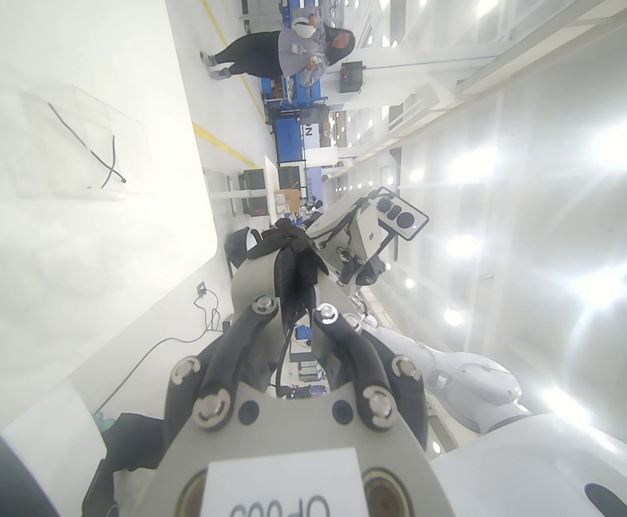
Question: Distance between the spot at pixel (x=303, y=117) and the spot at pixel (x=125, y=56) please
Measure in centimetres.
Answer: 600 cm

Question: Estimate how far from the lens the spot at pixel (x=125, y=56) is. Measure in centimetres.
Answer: 32 cm

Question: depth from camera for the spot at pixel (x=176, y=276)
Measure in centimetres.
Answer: 41 cm

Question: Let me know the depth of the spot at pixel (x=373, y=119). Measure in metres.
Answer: 5.66 m

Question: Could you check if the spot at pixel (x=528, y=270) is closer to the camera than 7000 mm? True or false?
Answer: true

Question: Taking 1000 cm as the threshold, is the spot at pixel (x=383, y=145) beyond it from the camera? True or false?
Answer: false

